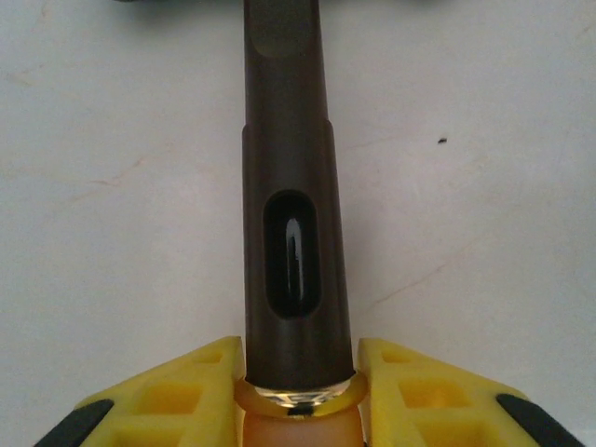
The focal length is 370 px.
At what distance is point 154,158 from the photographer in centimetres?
11.7

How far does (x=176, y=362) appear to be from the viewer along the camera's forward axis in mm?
80

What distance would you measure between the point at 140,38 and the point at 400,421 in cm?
13.3

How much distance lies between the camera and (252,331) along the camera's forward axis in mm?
87

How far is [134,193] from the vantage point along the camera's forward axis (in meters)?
0.117

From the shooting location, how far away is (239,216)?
113 mm

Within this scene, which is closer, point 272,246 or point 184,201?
point 272,246

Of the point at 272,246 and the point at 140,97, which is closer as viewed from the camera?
the point at 272,246

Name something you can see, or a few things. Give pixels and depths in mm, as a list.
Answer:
- brush (291, 140): 97 mm

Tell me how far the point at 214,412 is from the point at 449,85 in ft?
0.354

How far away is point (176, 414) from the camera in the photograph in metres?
0.070

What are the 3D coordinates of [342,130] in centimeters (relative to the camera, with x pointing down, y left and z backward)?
(-2.8, -1.3, -11.3)

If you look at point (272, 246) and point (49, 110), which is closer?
point (272, 246)

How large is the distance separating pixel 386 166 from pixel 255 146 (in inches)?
1.59

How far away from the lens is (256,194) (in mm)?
95

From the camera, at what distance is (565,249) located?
0.104 metres

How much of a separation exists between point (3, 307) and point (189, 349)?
6.4 cm

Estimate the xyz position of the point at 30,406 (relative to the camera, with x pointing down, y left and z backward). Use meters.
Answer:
(0.058, 0.084, -0.114)
